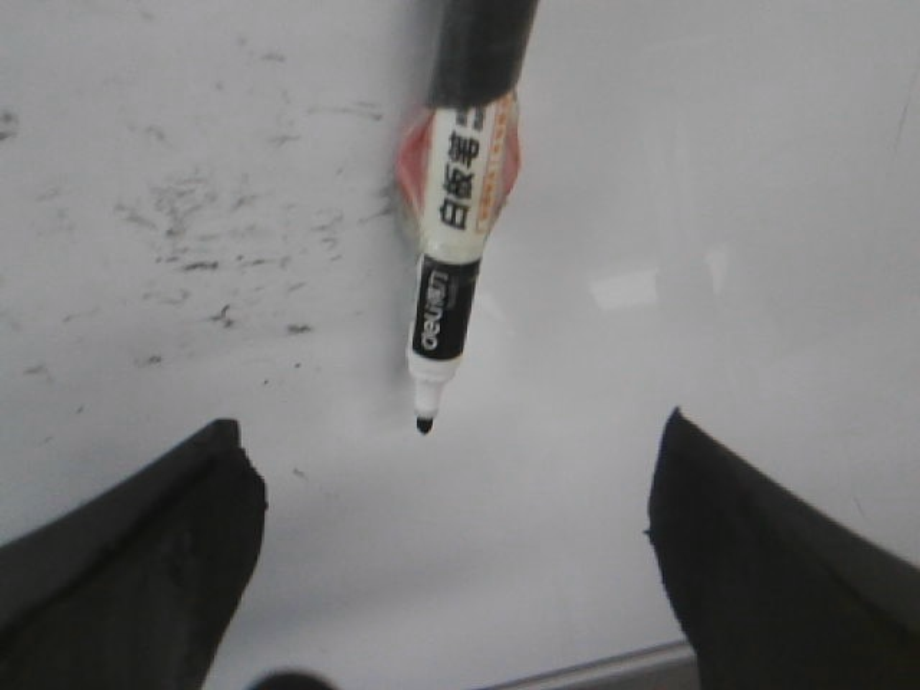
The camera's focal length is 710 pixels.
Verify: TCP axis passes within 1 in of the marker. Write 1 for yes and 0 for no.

0

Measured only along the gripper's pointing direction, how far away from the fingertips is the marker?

That'd be 2.1 in.

